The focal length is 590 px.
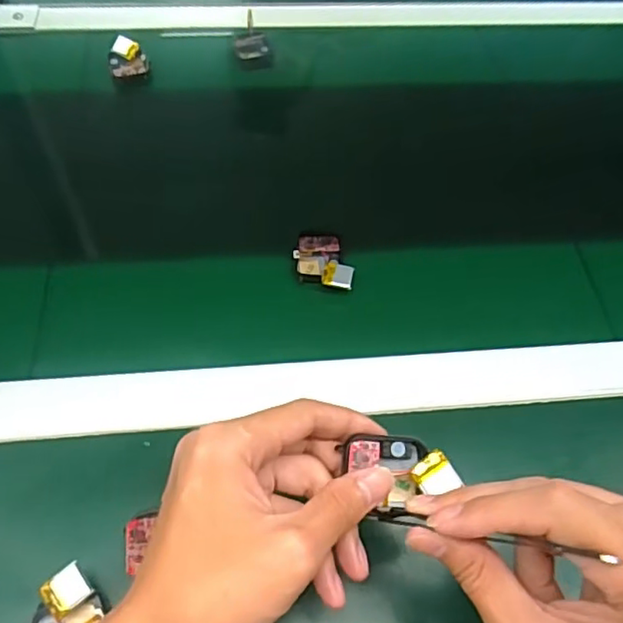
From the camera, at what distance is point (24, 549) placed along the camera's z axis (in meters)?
0.331

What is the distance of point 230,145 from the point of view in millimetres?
1256

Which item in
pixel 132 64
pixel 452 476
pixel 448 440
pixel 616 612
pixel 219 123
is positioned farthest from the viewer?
pixel 219 123

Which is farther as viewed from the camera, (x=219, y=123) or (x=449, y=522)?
(x=219, y=123)

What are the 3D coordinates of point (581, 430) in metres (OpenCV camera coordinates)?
(0.174, 0.076, 0.383)

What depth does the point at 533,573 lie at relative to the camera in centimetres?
25.6

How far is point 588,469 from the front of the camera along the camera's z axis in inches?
14.66

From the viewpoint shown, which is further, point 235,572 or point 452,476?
point 452,476

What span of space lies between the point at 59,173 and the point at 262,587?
2.255 ft

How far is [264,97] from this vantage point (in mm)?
1217

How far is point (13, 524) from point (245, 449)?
6.95 inches

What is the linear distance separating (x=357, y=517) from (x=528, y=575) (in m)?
0.077

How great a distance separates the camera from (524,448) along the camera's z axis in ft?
1.246

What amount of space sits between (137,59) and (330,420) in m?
0.447

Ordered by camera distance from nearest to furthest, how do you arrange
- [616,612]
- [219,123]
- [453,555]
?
[616,612] → [453,555] → [219,123]

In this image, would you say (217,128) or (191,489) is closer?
(191,489)

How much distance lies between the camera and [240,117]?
1.226m

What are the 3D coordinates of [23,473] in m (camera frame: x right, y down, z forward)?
(-0.171, 0.096, 0.353)

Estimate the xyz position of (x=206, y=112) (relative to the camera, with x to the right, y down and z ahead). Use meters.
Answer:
(-0.211, -0.401, 1.197)

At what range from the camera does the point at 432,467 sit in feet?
0.943

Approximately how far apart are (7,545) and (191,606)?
16.4 centimetres

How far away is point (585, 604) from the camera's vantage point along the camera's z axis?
0.224 metres

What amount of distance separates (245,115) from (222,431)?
1082 millimetres
